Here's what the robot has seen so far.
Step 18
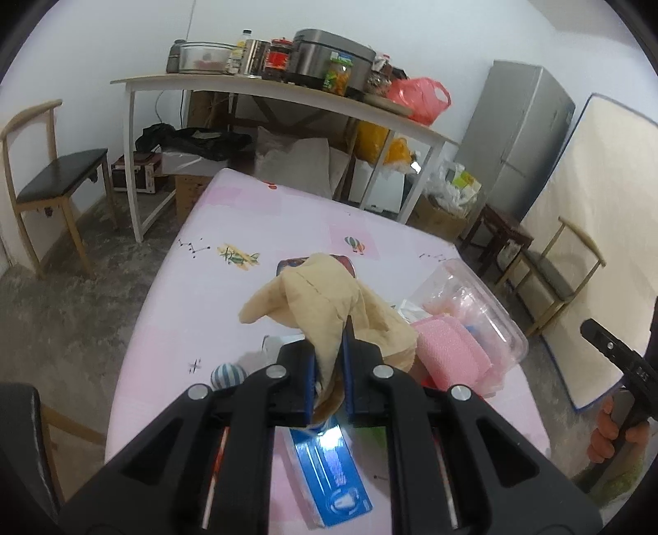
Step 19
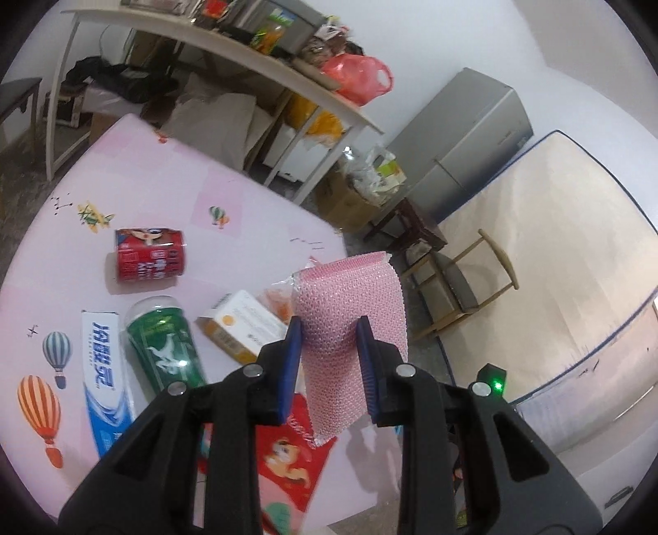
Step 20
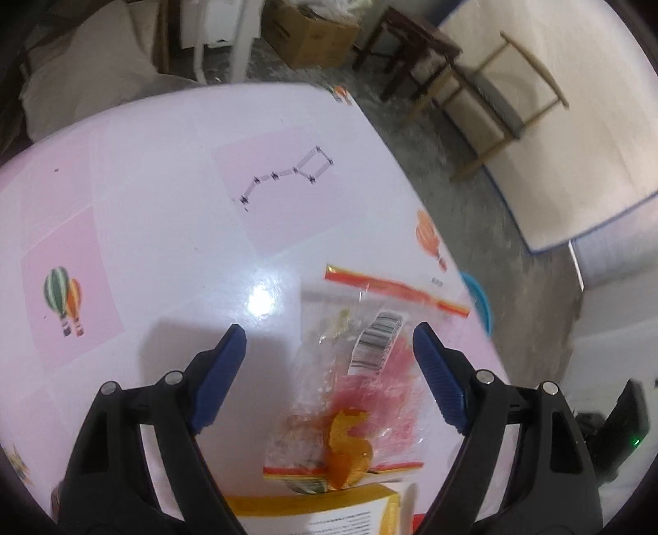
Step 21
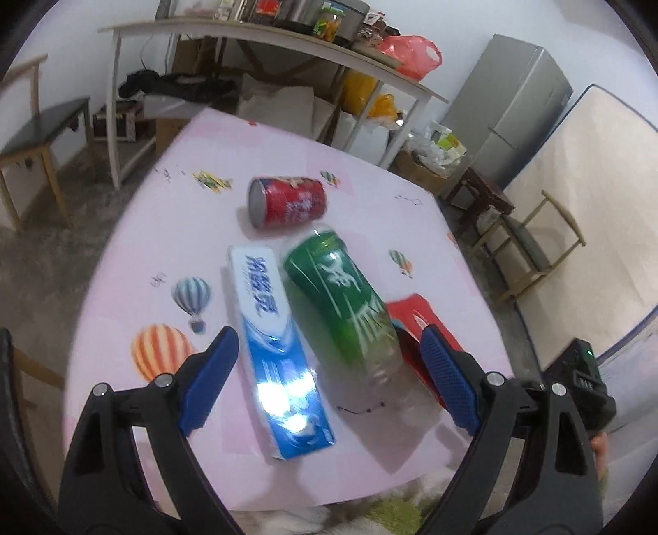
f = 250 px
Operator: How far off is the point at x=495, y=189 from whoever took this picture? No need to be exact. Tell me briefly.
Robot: I'd estimate 133 cm.
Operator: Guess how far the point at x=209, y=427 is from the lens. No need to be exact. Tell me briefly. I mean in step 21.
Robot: 16 cm from the camera.
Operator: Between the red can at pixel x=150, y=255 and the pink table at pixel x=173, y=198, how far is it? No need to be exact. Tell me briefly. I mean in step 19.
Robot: ~19 cm
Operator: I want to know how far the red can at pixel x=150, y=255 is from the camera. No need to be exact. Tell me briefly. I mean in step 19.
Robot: That's 23 cm.
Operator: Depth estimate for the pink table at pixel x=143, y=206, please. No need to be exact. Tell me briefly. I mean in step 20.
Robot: The depth is 13 cm.
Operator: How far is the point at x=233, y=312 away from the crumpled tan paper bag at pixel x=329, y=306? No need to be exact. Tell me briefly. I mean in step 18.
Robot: It's about 23 cm.
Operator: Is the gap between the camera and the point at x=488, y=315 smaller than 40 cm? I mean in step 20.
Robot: No.
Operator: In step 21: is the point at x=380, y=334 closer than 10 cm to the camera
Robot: No.
